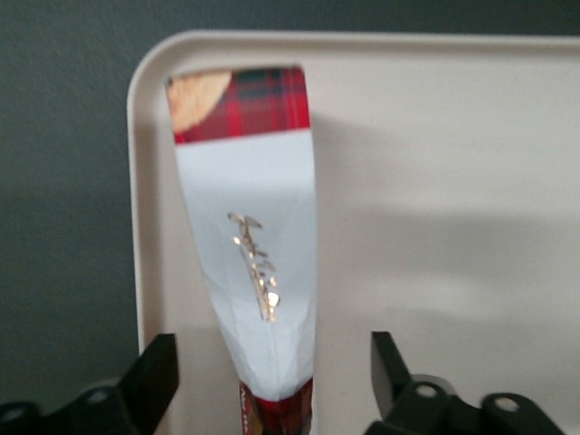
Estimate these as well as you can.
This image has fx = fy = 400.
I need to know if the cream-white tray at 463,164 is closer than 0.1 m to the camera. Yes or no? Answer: No.
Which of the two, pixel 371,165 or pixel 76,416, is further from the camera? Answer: Pixel 371,165.
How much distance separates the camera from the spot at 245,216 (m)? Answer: Roughly 0.115 m.
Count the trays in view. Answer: One tray
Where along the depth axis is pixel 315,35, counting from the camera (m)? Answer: Roughly 0.183 m.
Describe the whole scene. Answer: A cream-white tray with rounded corners sits on a dark grey-green surface. On its left side lies a long package with a white middle, gold markings and red plaid at the ends. Two black gripper fingers show at the bottom of the view.
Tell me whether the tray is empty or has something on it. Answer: The tray has a packaged item lying on it.
